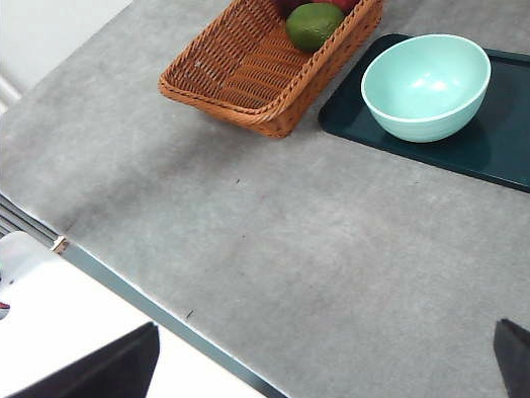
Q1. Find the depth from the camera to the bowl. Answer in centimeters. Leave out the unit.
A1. 48.3

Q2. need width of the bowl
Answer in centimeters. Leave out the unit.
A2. 11.8

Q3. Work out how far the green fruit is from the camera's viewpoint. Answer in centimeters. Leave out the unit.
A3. 53.5

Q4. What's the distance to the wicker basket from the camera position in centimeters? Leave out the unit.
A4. 60.5

